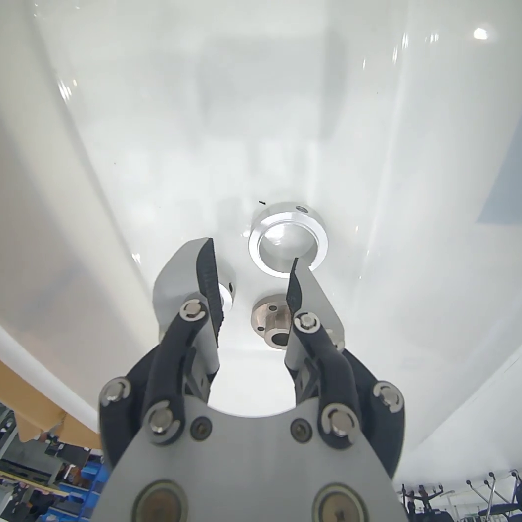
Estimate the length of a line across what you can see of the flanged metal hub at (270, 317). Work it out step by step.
Real size ≈ 4.1 cm
Endpoints: (268, 344), (272, 294)
Apparent size = sqrt((272 - 268)^2 + (344 - 294)^2) = 50 px
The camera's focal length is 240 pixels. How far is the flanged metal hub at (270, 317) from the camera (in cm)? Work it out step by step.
Distance = focal length * real size / apparent size = 240 * 4.1 / 50 = 19.7 cm
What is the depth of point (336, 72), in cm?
10.5
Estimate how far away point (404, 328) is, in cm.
20.5
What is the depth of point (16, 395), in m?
0.321
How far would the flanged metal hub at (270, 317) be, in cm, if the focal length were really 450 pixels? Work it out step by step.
Distance = focal length * real size / apparent size = 450 * 4.1 / 50 = 36.9 cm
